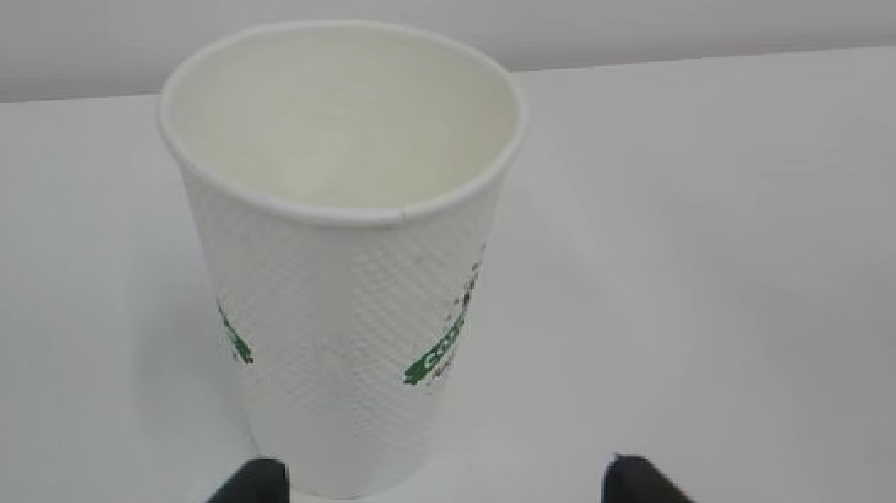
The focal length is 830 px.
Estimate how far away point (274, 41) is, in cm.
21.4
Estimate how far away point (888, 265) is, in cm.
35.6
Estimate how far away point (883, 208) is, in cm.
39.0
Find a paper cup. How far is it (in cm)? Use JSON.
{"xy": [346, 294], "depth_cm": 17.7}
